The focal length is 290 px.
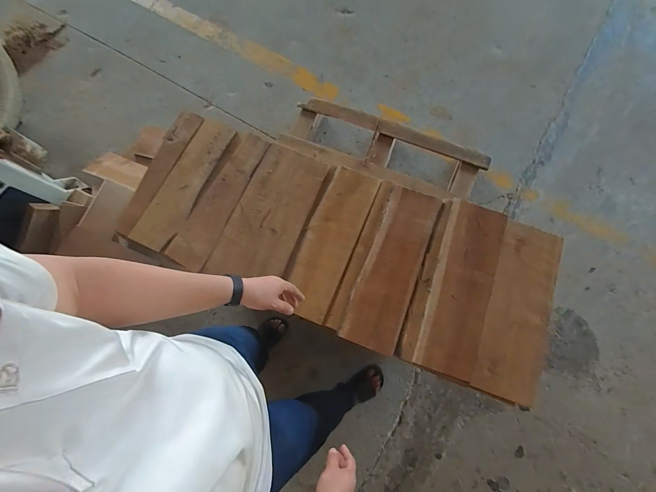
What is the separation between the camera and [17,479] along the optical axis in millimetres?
162

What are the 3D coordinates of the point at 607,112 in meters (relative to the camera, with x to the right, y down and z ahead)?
(1.649, -0.787, 1.708)

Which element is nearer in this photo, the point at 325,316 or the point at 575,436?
the point at 325,316

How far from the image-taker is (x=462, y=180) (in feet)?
4.796

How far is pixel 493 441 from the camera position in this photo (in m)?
1.225

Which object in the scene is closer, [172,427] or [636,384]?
[172,427]

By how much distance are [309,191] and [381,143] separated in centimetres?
74.3

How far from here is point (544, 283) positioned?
2.852 feet

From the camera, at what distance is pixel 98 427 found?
0.230 meters

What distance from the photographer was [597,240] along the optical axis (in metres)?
1.459

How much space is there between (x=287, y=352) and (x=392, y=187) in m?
0.859

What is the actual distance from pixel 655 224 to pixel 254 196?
2.028 metres

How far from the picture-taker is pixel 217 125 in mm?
1032

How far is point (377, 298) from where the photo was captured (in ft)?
2.765

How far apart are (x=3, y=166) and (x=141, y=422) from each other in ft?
5.624

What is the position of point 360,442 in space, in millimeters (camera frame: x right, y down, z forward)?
(136, 833, 1223)

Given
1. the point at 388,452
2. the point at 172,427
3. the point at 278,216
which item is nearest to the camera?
the point at 172,427

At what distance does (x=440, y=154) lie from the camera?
1480 millimetres

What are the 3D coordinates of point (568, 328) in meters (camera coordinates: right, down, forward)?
(1.122, 0.385, 1.352)

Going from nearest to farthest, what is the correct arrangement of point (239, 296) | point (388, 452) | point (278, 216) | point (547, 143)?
point (239, 296) < point (278, 216) < point (388, 452) < point (547, 143)

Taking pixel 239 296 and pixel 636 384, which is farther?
pixel 636 384

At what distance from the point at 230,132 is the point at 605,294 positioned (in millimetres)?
1824
